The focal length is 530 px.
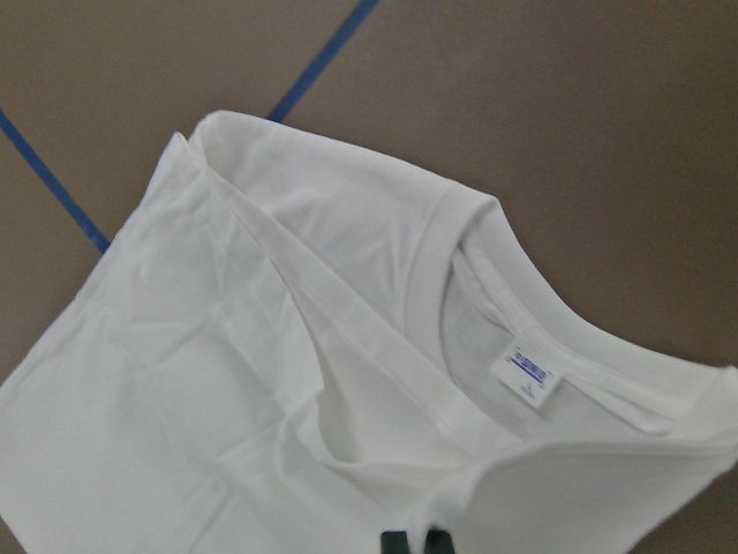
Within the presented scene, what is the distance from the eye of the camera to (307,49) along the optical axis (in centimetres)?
33.2

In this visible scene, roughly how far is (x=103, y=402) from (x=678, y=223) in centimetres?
37.0

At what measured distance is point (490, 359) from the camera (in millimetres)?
286

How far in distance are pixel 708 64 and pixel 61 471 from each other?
1.541 feet

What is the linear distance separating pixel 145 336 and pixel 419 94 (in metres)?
0.235

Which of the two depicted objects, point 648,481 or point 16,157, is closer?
point 648,481

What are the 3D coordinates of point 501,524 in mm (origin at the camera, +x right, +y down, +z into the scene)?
(54, 102, 219)

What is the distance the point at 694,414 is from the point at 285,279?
8.92 inches

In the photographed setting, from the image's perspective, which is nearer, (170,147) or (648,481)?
(648,481)

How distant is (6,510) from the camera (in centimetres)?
38.7

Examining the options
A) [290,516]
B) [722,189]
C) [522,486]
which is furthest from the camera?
[290,516]

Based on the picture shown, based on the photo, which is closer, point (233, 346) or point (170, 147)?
point (233, 346)

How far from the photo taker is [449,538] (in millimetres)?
145

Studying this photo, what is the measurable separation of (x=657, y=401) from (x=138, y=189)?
13.39 inches

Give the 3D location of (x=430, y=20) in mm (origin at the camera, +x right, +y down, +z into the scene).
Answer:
(35, -148, 309)

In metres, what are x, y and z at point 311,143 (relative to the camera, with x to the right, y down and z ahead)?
(-0.035, -0.080, 0.323)

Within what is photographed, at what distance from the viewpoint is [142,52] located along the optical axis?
0.372m

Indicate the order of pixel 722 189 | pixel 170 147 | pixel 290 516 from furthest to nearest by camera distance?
pixel 170 147, pixel 290 516, pixel 722 189

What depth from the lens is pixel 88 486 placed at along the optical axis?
36.7 centimetres

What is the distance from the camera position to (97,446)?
0.366m

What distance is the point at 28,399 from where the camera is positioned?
1.274ft

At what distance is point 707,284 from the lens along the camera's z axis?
259mm

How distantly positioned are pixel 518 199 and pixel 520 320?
65 millimetres
